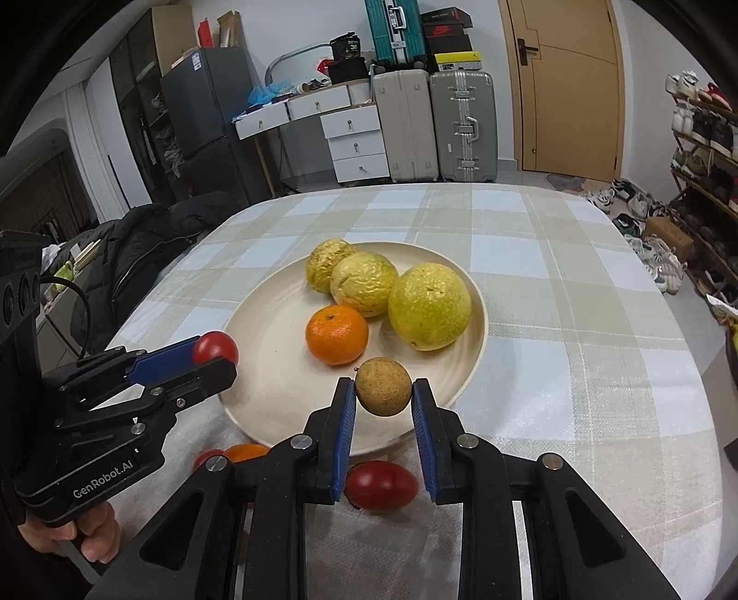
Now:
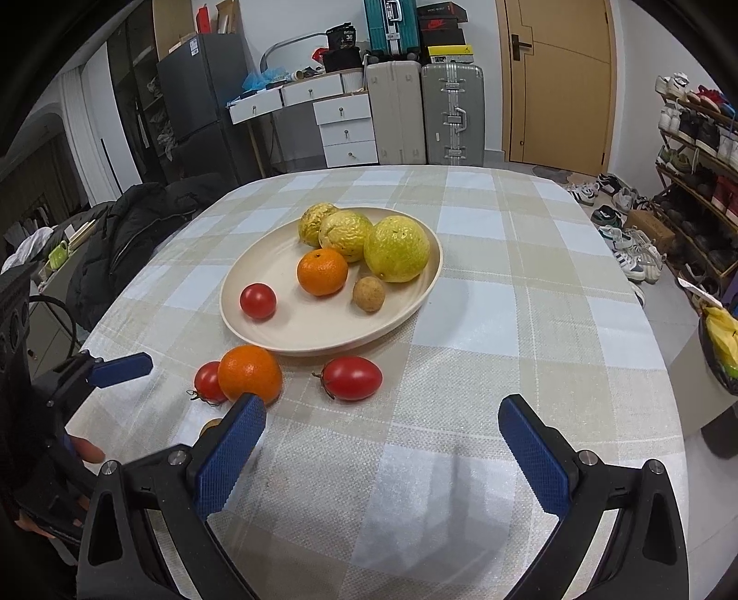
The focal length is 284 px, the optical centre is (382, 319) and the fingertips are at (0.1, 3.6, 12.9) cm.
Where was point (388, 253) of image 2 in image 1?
[421, 319]
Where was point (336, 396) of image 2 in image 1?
[363, 508]
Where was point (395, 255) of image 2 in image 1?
[431, 321]
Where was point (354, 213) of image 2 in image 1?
[373, 257]
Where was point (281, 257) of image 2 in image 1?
[287, 305]
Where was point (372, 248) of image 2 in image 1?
[401, 310]
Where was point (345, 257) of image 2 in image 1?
[364, 314]
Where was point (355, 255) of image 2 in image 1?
[377, 310]
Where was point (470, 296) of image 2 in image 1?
[517, 360]
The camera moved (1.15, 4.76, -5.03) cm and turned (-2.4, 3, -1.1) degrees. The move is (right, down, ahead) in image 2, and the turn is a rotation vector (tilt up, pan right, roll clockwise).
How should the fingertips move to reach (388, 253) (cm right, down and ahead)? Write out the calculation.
Same point in image 1: (421, 319)
Lens distortion: small
Corrected for the turn = (421, 319) rotated by (2.4, -3, 1.1) degrees = (406, 308)
Shift in y = 308 - 253 = 55 px
Pixels from centre = 308 - 319 = -11 px
Depth = (focal length × move down - pixels from centre × move ahead) / shift = (284 × 4.76 - (-11) × (-5.03)) / 55 = (1351.84 - 55.33) / 55 = 1296.51 / 55 = 23.6 cm
Right of the camera = (x - centre x) × depth / focal length = (388 - 382) × 23.6 / 284 = 0.5 cm
Down from the camera = (y - centre y) × depth / focal length = (253 - 319) × 23.6 / 284 = -5.5 cm
From the fingertips = (right, down, depth) - fingertips = (0.5, -5.5, 23.6) - (0.1, 3.6, 12.9) = (0.4, -9.1, 10.7) cm
Is that point where the fingertips would close? no
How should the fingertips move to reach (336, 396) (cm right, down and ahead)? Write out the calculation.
Same point in image 1: (363, 508)
Lens distortion: too large to triangulate
Depth ≈ 18.9 cm
Right of the camera ≈ -3.1 cm
Down from the camera ≈ 5.3 cm
From the fingertips = (right, down, depth) - fingertips = (-3.1, 5.3, 18.9) - (0.1, 3.6, 12.9) = (-3.2, 1.7, 6.0) cm
Is that point where the fingertips would close? no
